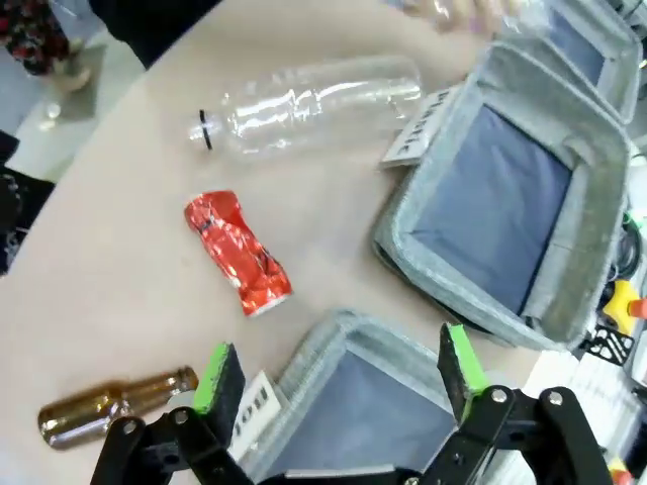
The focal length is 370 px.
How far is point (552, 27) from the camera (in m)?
0.465
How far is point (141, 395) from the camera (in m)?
0.294
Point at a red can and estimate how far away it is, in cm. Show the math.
Position in the image: (238, 253)
Edge pixels: (202, 193), (272, 305)
Span in pixels = √((272 - 202)² + (305 - 193)²) = 132 px
Real span ≈ 11.9 cm
Depth = focal length · real span / span in pixels = 370 · 11.9 / 132 = 33.4 cm
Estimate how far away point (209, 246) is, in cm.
32.5
